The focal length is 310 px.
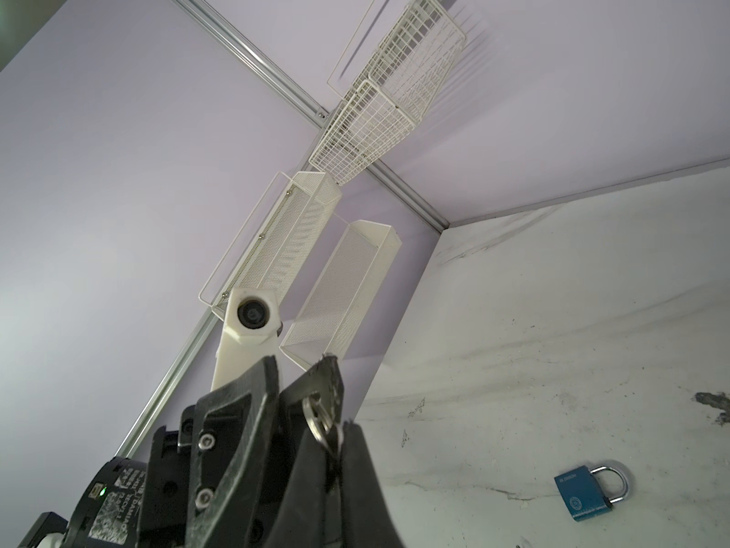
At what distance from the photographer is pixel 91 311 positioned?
0.54 meters

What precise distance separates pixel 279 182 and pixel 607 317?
618 millimetres

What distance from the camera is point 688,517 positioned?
29.6 cm

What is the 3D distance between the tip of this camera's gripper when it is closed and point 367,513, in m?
0.03

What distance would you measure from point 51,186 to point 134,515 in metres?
0.64

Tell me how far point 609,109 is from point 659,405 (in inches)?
13.75

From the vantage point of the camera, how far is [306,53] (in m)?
0.60

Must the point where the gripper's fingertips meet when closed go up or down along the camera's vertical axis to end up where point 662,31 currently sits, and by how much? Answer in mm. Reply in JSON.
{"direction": "up", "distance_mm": 288}

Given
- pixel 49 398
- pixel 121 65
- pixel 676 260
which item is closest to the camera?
pixel 676 260

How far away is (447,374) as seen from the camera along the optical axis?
0.58m

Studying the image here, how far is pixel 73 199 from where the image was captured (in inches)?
20.72

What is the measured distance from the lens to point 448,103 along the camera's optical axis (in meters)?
0.56

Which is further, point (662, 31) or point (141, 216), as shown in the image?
point (141, 216)

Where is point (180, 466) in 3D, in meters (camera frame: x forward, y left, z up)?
(0.145, 0.092, -0.089)

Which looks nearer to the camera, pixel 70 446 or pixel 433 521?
pixel 433 521

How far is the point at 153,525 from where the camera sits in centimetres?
13.0

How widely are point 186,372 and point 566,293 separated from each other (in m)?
0.69

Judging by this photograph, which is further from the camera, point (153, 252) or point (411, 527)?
point (153, 252)

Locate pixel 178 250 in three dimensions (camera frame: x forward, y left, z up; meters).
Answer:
(0.601, 0.392, 0.048)

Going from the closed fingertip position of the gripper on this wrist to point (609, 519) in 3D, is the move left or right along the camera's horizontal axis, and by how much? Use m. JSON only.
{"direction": "right", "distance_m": 0.242}

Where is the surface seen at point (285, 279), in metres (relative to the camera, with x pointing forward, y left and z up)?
(0.581, 0.157, -0.009)

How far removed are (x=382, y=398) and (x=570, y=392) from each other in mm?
365

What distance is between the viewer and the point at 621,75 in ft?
1.34

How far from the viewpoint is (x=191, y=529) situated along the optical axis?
0.11 metres

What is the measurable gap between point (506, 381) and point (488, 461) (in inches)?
4.21

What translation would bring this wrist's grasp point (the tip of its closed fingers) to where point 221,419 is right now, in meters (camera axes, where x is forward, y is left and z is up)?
(0.042, 0.055, -0.015)

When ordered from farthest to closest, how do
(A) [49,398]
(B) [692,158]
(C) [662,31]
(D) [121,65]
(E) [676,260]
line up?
(D) [121,65]
(A) [49,398]
(B) [692,158]
(E) [676,260]
(C) [662,31]
